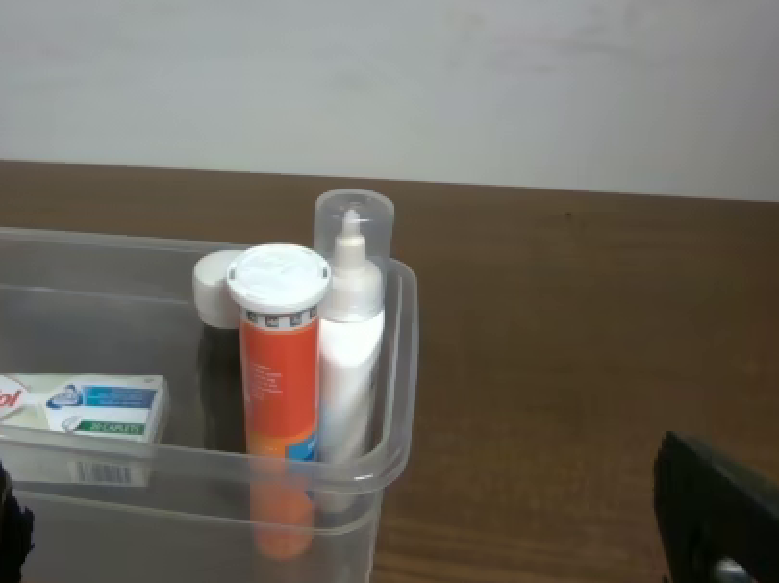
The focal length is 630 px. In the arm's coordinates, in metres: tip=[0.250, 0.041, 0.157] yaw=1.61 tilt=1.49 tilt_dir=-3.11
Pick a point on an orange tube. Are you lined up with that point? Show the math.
Orange tube: pixel (277, 380)
Going straight down, the gripper lands: below the picture
Error right in the picture ≈ -0.011 m
Error up in the picture ≈ 0.100 m
Picture right, in the arm's axes = (cos(yaw), sin(yaw)) = (cos(1.61), sin(1.61)) = (-0.039, 0.999)
Picture up, in the arm's axes = (-sin(yaw), cos(yaw)) = (-0.999, -0.039)
Move = error right × picture right + error up × picture up = -0.011 × (-0.039, 0.999) + 0.100 × (-0.999, -0.039) = (-0.099, -0.015) m
New position = tip + move = (0.250, 0.041) + (-0.099, -0.015) = (0.151, 0.026) m
Distance to move = √((-0.099)² + (-0.015)²) = 0.100 m
Lined up (within 0.02 m)? 0.100 ≥ 0.02, so no
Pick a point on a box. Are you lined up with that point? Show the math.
Box: pixel (45, 406)
Going straight down, the gripper lands: below the picture
Error right in the picture ≈ -0.129 m
Error up in the picture ≈ 0.161 m
Picture right, in the arm's axes = (cos(yaw), sin(yaw)) = (cos(1.61), sin(1.61)) = (-0.039, 0.999)
Picture up, in the arm's axes = (-sin(yaw), cos(yaw)) = (-0.999, -0.039)
Move = error right × picture right + error up × picture up = -0.129 × (-0.039, 0.999) + 0.161 × (-0.999, -0.039) = (-0.156, -0.135) m
New position = tip + move = (0.250, 0.041) + (-0.156, -0.135) = (0.094, -0.094) m
Distance to move = √((-0.156)² + (-0.135)²) = 0.206 m
Lined up (within 0.02 m)? 0.206 ≥ 0.02, so no
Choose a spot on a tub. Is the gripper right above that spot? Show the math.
Tub: pixel (399, 360)
Going straight down, the gripper lands: below the picture
Error right in the picture ≈ 0.034 m
Error up in the picture ≈ 0.120 m
Picture right, in the arm's axes = (cos(yaw), sin(yaw)) = (cos(1.61), sin(1.61)) = (-0.039, 0.999)
Picture up, in the arm's axes = (-sin(yaw), cos(yaw)) = (-0.999, -0.039)
Move = error right × picture right + error up × picture up = 0.034 × (-0.039, 0.999) + 0.120 × (-0.999, -0.039) = (-0.121, 0.029) m
New position = tip + move = (0.250, 0.041) + (-0.121, 0.029) = (0.129, 0.070) m
Distance to move = √((-0.121)² + 0.029²) = 0.124 m
Lined up (within 0.02 m)? 0.124 ≥ 0.02, so no
